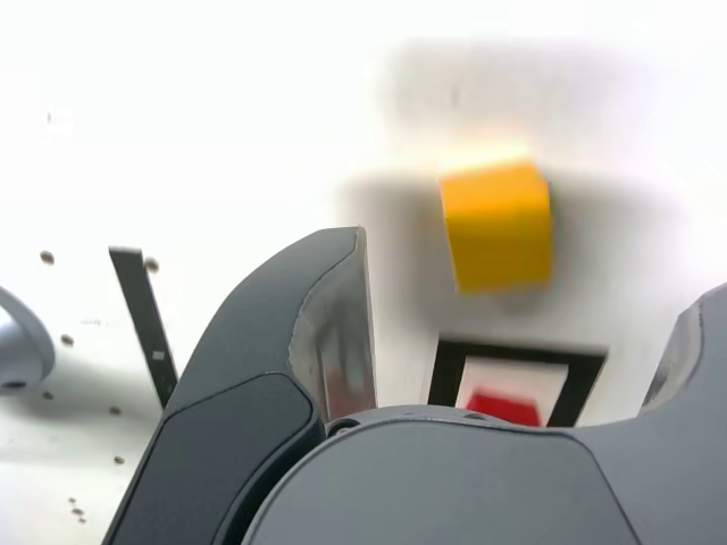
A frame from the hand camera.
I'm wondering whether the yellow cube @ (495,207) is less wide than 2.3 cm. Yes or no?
No.
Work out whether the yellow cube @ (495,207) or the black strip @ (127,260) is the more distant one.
The black strip is farther.
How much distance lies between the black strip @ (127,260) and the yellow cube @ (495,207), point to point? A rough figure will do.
Somewhere around 20 cm.
